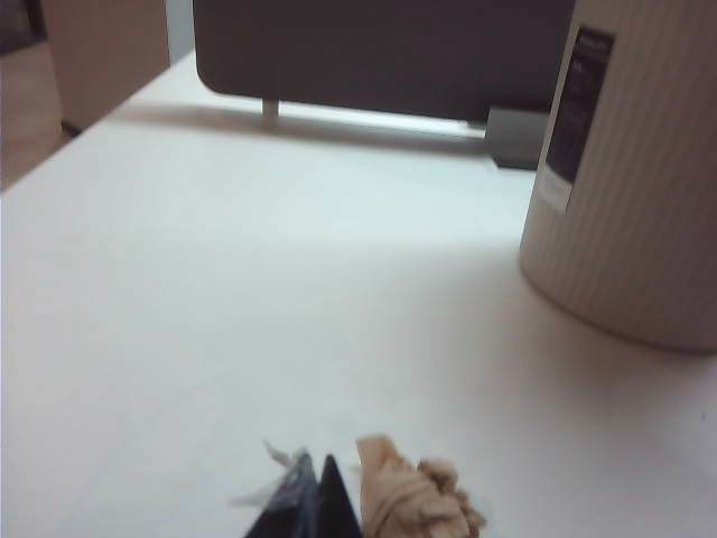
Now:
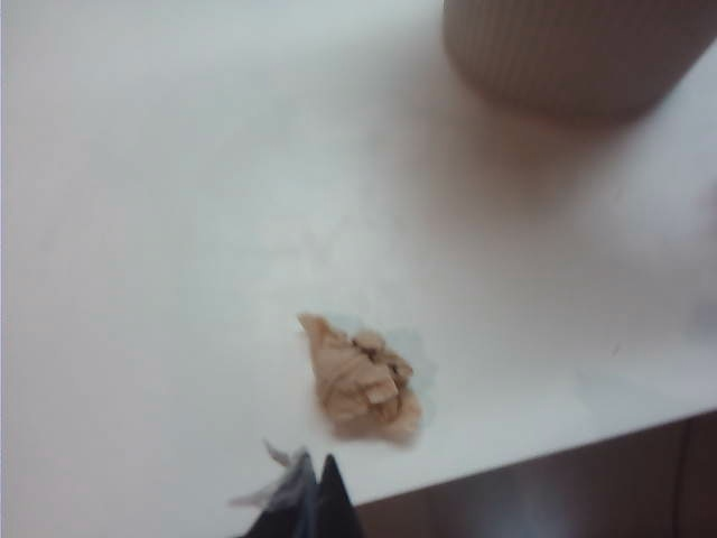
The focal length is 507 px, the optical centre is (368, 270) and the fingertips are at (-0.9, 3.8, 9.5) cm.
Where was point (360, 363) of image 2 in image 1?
[428, 488]
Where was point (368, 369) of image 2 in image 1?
[435, 498]
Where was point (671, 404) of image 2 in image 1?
out of view
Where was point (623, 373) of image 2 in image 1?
out of view
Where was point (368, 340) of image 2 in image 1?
[439, 463]
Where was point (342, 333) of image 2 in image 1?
[408, 459]
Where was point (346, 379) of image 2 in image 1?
[409, 503]
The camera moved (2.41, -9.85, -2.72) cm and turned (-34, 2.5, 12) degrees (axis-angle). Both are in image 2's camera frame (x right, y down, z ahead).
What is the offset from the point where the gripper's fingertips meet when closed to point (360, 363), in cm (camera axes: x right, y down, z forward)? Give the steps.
Same point in image 1: (428, 488)
Lens distortion: small
Corrected for the turn = (428, 488) rotated by (34, -2.5, -12) degrees = (412, 162)
Parallax in y = 162 − 363 = -201 px
Pixels from centre = 162 − 270 = -108 px
Depth = (focal length × move down − pixels from centre × move ahead) / parallax = (507 × (-9.85) − (-108) × (-2.72)) / (-201) = (-4993.95 − 293.76) / (-201) = -5287.71 / (-201) = 26.3 cm
Right of the camera = (x − centre x) × depth / focal length = (360 − 368) × 26.3 / 507 = -0.4 cm
Down from the camera = (y − centre y) × depth / focal length = (363 − 270) × 26.3 / 507 = 4.8 cm
Offset = (right, down, depth) − fingertips = (-0.4, 4.8, 26.3) − (-0.9, 3.8, 9.5) = (0.5, 1.0, 16.8) cm
Would the fingertips close on that exact spot? no
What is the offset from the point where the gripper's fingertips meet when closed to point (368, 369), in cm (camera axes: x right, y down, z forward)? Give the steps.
Same point in image 1: (435, 498)
Lens distortion: small
Corrected for the turn = (435, 498) rotated by (34, -2.5, -12) degrees = (420, 169)
Parallax in y = 169 − 369 = -200 px
Pixels from centre = 169 − 270 = -101 px
Depth = (focal length × move down − pixels from centre × move ahead) / parallax = (507 × (-9.85) − (-101) × (-2.72)) / (-200) = (-4993.95 − 274.72) / (-200) = -5268.67 / (-200) = 26.3 cm
Right of the camera = (x − centre x) × depth / focal length = (368 − 368) × 26.3 / 507 = 0.0 cm
Down from the camera = (y − centre y) × depth / focal length = (369 − 270) × 26.3 / 507 = 5.1 cm
Offset = (right, down, depth) − fingertips = (0.0, 5.1, 26.3) − (-0.9, 3.8, 9.5) = (0.9, 1.3, 16.8) cm
Would the fingertips close on that exact spot? no
